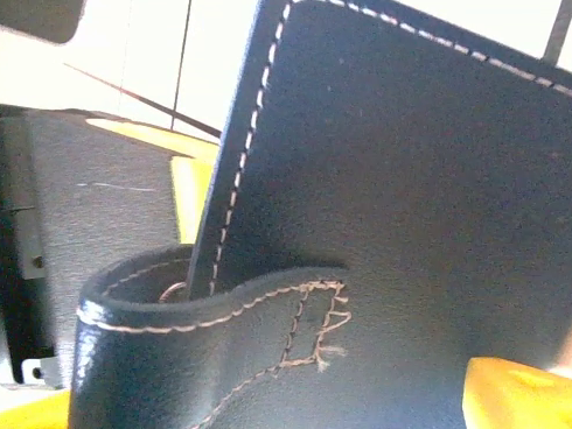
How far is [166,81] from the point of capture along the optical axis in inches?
10.66

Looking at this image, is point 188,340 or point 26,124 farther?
point 26,124

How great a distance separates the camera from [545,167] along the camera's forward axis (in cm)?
7.4

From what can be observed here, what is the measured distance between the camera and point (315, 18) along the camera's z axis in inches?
2.32

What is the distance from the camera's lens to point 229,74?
8.34 inches

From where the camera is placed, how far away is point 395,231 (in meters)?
0.074

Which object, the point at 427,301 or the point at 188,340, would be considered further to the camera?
the point at 427,301

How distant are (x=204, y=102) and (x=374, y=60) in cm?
18.0

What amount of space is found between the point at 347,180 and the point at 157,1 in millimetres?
263

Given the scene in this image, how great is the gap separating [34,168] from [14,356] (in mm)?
44

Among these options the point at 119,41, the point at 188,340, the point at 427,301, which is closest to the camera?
the point at 188,340

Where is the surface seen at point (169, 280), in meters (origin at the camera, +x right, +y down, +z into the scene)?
(-0.018, 0.010, 0.072)

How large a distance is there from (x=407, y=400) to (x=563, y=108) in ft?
0.198

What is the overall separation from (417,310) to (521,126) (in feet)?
0.117

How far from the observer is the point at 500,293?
0.270 ft

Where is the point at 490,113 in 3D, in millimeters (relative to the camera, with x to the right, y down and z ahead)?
(31, -16, 69)

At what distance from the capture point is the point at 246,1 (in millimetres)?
200

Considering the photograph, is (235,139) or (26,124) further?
(26,124)

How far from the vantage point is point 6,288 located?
4.12 inches

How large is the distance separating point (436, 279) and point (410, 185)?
1.9 centimetres

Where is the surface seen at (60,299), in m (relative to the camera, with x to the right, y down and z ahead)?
(-0.047, 0.018, 0.100)

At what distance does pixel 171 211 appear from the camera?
0.090 m

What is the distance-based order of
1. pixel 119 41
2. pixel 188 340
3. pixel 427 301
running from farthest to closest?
pixel 119 41 > pixel 427 301 > pixel 188 340
